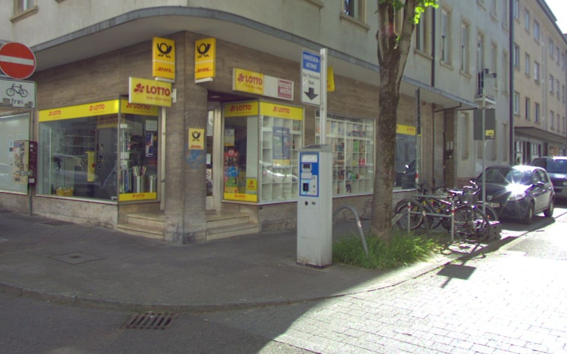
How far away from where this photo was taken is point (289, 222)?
10.3m

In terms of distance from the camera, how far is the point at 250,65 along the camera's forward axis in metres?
9.15

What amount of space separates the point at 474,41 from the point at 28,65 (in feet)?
63.2

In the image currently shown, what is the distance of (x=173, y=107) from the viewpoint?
9818 mm

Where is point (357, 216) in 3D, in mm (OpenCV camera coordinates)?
(1047, 551, 6956)

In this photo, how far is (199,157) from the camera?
8.13m

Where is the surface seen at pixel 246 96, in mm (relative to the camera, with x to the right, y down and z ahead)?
(-755, -1607, 9502)

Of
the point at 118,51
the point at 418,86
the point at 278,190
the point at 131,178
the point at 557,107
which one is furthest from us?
the point at 557,107

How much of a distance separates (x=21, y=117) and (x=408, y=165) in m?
11.8

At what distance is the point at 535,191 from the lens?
13362mm

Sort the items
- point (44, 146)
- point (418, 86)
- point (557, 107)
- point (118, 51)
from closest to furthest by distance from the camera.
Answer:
point (118, 51)
point (44, 146)
point (418, 86)
point (557, 107)

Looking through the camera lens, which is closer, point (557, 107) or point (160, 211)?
point (160, 211)

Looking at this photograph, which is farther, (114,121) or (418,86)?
(418,86)

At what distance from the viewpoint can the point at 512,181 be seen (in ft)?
44.9

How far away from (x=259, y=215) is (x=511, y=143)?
864 inches

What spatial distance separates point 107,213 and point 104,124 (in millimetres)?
2142

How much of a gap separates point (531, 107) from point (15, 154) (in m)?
31.0

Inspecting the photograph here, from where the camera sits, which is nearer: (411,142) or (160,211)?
(160,211)

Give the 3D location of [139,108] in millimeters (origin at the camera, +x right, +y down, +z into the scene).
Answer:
(-2961, -1361, 9373)

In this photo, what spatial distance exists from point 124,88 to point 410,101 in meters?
9.82

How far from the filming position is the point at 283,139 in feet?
33.2

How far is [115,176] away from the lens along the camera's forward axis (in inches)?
364

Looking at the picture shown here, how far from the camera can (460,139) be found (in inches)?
786
